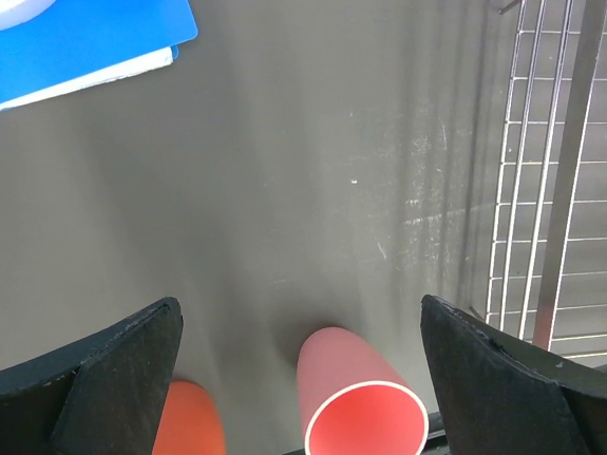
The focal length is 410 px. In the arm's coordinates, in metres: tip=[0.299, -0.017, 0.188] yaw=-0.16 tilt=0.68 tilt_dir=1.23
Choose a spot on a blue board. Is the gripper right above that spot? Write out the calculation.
Blue board: pixel (78, 37)
Where the gripper would land: (269, 234)
Offset right in the picture ≈ -0.121 m
Offset up in the picture ≈ 0.132 m
Picture right, in the arm's axes = (cos(yaw), sin(yaw)) = (cos(-0.16), sin(-0.16)) = (0.987, -0.159)
Picture up, in the arm's axes = (-sin(yaw), cos(yaw)) = (0.159, 0.987)
Move = offset right · picture right + offset up · picture up = -0.121 · (0.987, -0.159) + 0.132 · (0.159, 0.987) = (-0.098, 0.150) m
Goal = tip + move = (0.299, -0.017) + (-0.098, 0.150) = (0.201, 0.133) m
Distance to move = √((-0.098)² + 0.150²) = 0.179 m
Lined up (within 0.02 m)? 0.179 ≥ 0.02, so no
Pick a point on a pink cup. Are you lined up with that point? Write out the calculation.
Pink cup: pixel (362, 417)
Where the gripper would land: (269, 234)
Offset right in the picture ≈ 0.063 m
Offset up in the picture ≈ -0.131 m
Picture right, in the arm's axes = (cos(yaw), sin(yaw)) = (cos(-0.16), sin(-0.16)) = (0.987, -0.159)
Picture up, in the arm's axes = (-sin(yaw), cos(yaw)) = (0.159, 0.987)
Move = offset right · picture right + offset up · picture up = 0.063 · (0.987, -0.159) + (-0.131) · (0.159, 0.987) = (0.041, -0.139) m
Goal = tip + move = (0.299, -0.017) + (0.041, -0.139) = (0.340, -0.156) m
Distance to move = √(0.041² + (-0.139)²) = 0.145 m
Lined up (within 0.02 m)? 0.145 ≥ 0.02, so no
